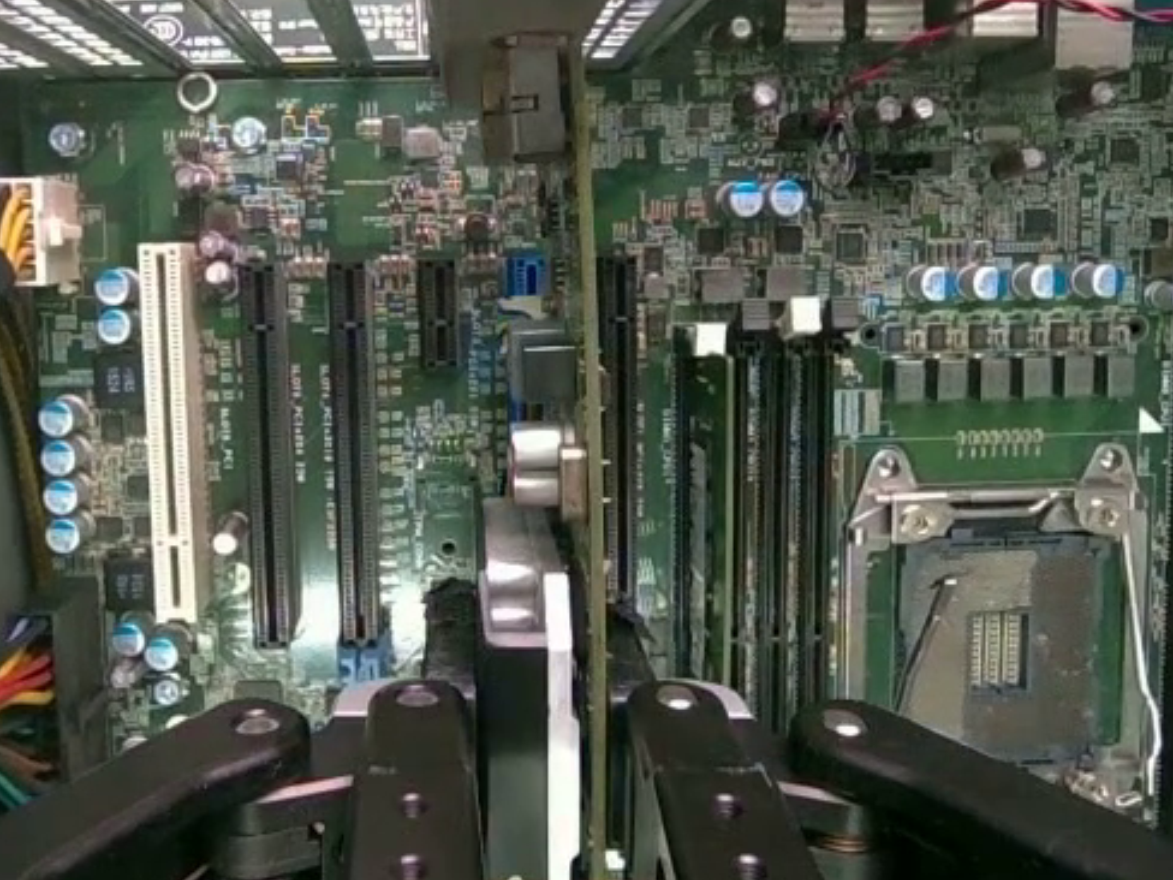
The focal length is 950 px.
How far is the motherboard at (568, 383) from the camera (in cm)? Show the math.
True span ≈ 27.4 cm
Edge pixels: (40, 348), (1172, 425)
Span in pixels = √((1172 − 40)² + (425 − 348)²) = 1135 px
Distance = focal length × true span ÷ span in pixels = 950 × 27.4 ÷ 1135 = 22.9 cm
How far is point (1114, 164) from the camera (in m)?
0.225
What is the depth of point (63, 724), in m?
0.204
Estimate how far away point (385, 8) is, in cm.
16.7
